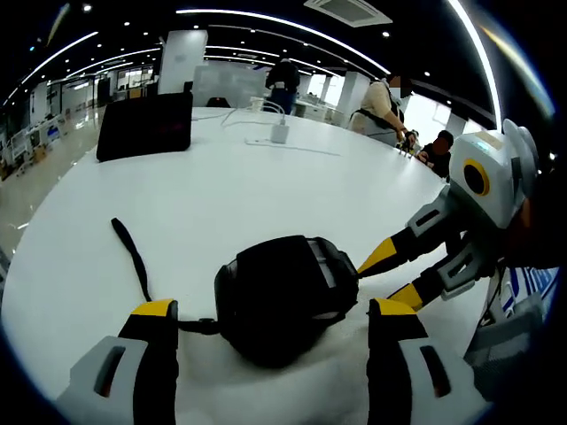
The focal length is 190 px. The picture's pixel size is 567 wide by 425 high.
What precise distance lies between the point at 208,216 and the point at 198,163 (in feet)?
0.512

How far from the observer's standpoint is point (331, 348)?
131 millimetres

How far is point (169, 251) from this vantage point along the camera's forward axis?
0.168 meters

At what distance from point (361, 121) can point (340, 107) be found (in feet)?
15.444

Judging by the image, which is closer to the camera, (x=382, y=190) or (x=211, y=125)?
(x=382, y=190)

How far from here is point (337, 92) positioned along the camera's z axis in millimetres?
5049

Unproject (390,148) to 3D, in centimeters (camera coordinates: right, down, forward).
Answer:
(83.8, -51.4, 117.3)

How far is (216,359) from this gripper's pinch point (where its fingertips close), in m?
0.068

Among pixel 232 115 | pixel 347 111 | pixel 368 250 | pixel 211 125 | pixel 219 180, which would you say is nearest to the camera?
pixel 368 250

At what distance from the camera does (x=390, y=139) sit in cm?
135.4

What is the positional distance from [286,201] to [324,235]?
0.262 feet

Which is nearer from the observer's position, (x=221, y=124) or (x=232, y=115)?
(x=221, y=124)

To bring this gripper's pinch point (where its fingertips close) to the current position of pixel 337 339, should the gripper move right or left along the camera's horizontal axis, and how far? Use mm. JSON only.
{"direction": "right", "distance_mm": 49}

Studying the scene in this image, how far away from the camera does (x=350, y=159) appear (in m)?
0.558

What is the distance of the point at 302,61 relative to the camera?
4706 millimetres

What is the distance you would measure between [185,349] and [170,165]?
1.004 ft

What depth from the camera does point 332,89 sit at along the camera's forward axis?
16.713 ft

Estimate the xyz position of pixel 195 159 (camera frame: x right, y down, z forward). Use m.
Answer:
(-0.164, -0.111, 0.331)

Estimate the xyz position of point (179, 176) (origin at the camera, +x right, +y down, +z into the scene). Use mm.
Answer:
(-166, -66, 276)

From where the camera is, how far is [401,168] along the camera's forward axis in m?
0.736

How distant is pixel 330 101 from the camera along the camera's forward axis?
5.211 m

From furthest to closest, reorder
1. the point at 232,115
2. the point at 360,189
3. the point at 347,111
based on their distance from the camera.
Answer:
the point at 347,111 → the point at 232,115 → the point at 360,189

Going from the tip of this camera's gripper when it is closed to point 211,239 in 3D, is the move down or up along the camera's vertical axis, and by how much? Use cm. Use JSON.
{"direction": "up", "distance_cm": 3.3}

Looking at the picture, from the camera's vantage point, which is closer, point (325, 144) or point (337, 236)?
point (337, 236)

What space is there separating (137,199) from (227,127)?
43.3cm

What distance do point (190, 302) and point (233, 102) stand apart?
115.6cm

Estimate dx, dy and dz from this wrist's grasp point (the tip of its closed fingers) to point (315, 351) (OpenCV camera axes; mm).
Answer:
(27, 56, 12)
